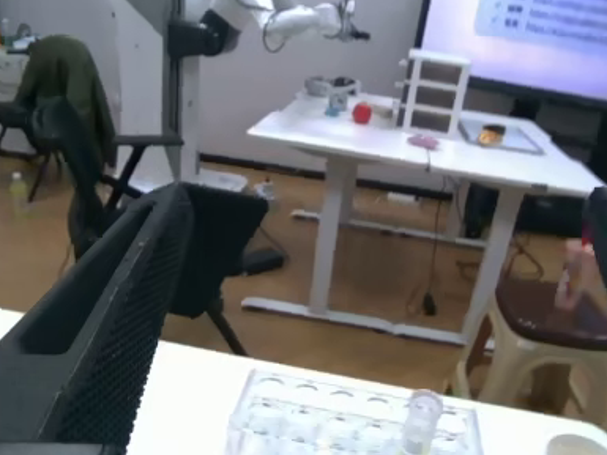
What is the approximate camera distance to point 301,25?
5.329ft

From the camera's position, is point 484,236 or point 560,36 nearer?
point 560,36

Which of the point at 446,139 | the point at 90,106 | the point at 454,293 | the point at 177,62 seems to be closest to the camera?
the point at 446,139

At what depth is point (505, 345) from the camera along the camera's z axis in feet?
4.175

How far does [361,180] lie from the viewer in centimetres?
347.6

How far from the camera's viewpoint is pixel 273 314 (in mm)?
1995

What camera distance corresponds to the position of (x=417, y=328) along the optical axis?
1950 millimetres

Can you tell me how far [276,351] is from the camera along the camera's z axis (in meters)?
1.800

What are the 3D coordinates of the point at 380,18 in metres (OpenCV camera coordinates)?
(0.458, -1.230, 2.959)

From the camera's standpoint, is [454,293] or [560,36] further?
[560,36]

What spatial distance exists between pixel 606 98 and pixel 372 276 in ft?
5.299

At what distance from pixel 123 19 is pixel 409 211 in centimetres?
186.0

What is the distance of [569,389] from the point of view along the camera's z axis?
1.519 meters

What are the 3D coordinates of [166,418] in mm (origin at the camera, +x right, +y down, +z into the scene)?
(-145, 204, 563)

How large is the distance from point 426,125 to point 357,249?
83.2cm

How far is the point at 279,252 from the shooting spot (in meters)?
2.333

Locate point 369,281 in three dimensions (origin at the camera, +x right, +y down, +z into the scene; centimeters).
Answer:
(30.3, 24.1, 229.1)

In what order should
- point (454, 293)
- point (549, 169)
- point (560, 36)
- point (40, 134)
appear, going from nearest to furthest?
point (40, 134)
point (549, 169)
point (454, 293)
point (560, 36)

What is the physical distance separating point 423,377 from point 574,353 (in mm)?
615

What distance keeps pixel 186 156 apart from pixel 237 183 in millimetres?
261

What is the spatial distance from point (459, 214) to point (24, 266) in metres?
2.046

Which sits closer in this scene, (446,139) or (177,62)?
(446,139)

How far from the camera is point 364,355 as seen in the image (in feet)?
5.963
